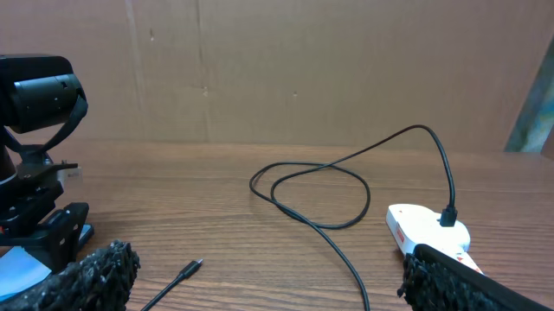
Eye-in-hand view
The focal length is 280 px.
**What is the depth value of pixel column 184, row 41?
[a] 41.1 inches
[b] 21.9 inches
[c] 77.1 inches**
b

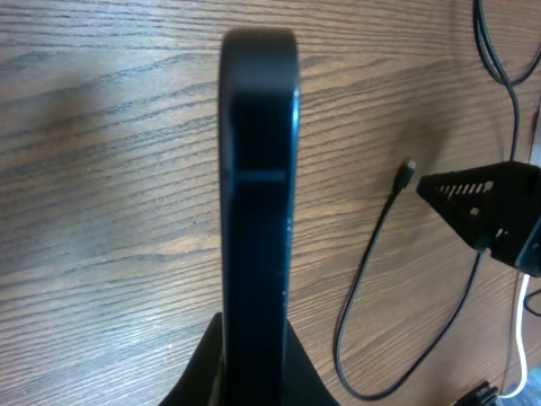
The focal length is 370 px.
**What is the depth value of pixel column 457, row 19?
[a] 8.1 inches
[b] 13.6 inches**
b

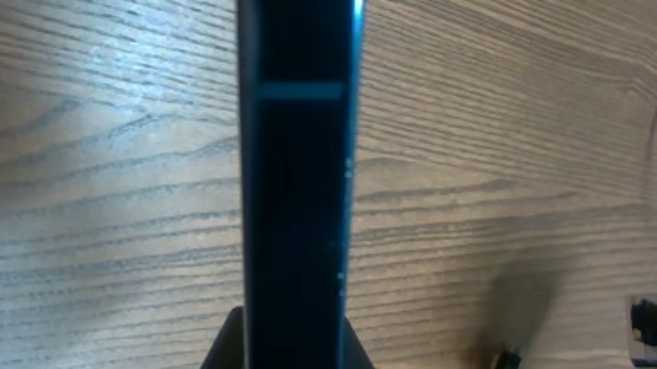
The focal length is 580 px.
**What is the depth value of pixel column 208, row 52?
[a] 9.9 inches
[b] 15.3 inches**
a

